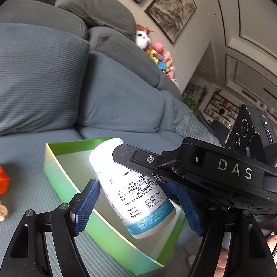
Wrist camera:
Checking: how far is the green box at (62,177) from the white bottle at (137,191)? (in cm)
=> 13.6 cm
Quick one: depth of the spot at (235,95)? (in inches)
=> 133.0 in
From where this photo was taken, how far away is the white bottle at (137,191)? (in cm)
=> 9.6 cm
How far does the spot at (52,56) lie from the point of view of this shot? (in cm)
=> 26.1 cm
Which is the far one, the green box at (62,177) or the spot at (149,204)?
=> the green box at (62,177)
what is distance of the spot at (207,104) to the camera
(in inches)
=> 151.8 in
